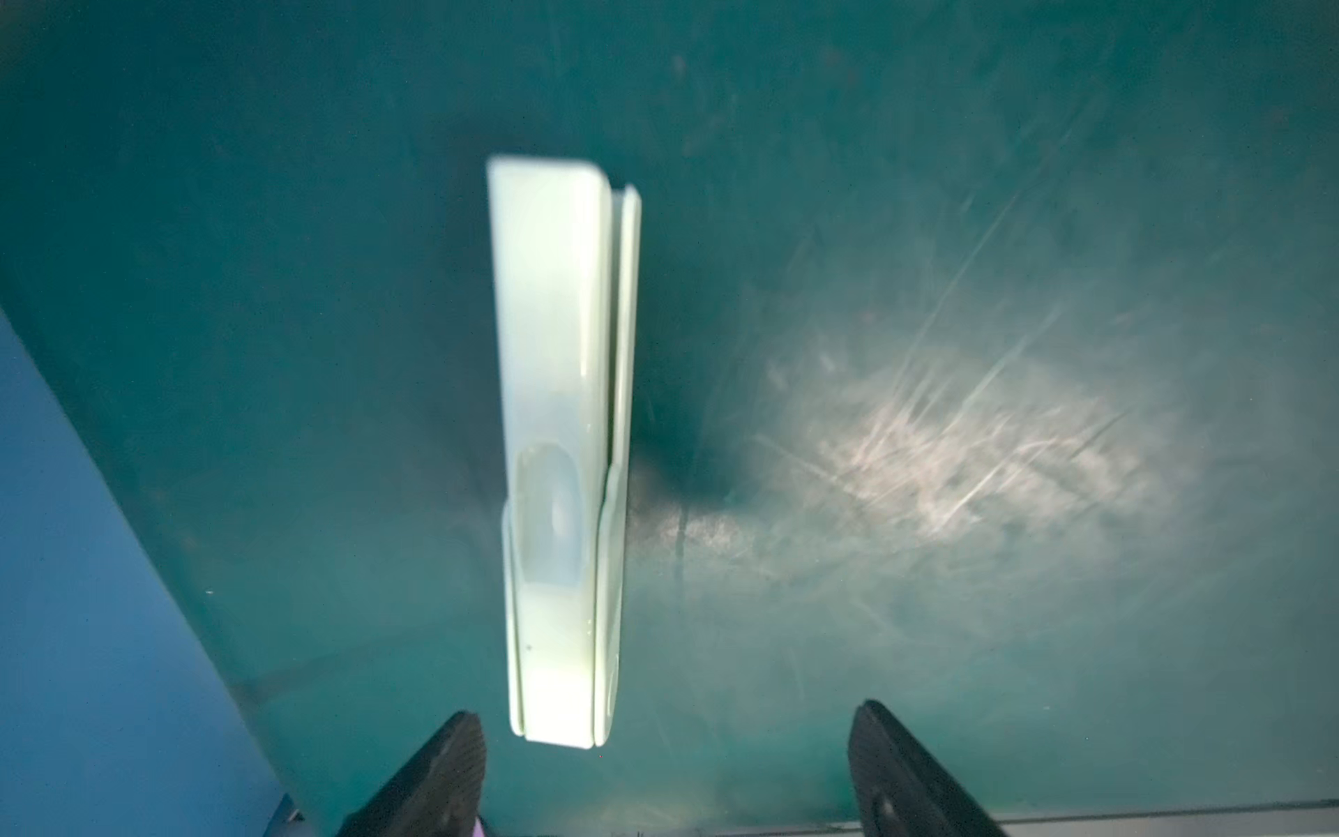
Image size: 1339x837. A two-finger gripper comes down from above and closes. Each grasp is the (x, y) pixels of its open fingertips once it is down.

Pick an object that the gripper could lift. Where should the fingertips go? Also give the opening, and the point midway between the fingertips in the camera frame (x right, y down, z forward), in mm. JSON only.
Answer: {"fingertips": [[494, 464], [669, 482]], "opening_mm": 49, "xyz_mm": [-23, 10, 129]}

